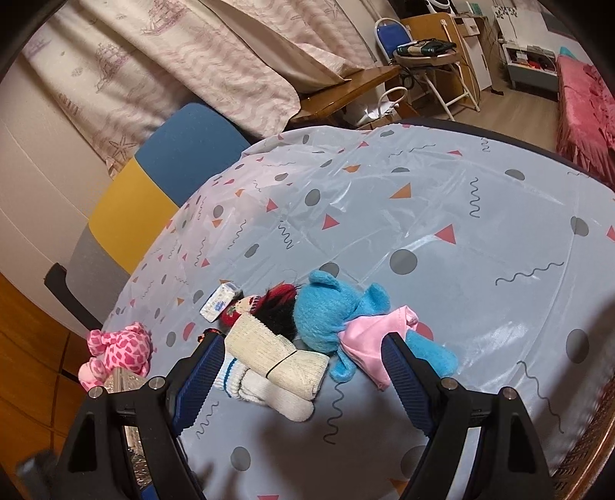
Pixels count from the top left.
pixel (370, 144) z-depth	388 millimeters
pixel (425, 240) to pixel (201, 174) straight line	833 millimeters
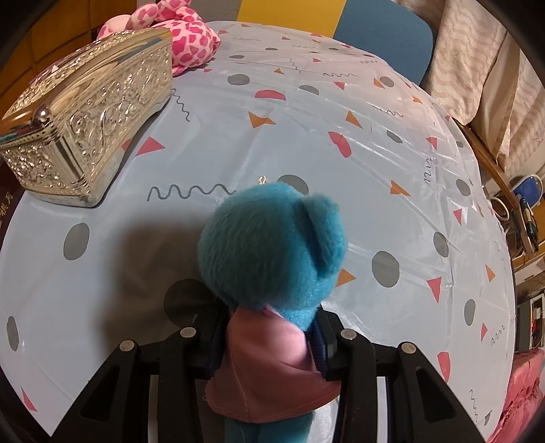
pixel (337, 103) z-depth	238 millimeters
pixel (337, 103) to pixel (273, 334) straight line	296 millimeters
